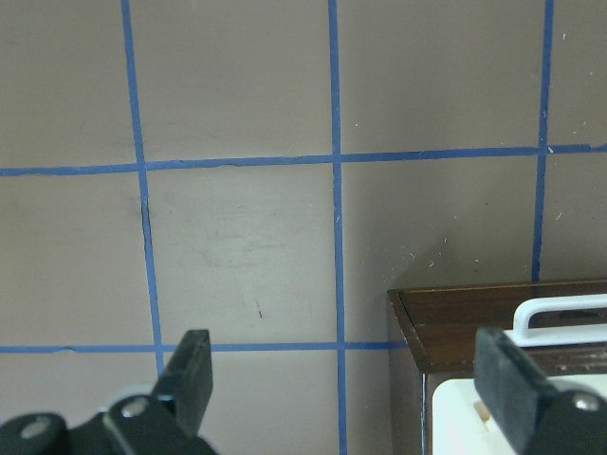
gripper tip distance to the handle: 28 centimetres.
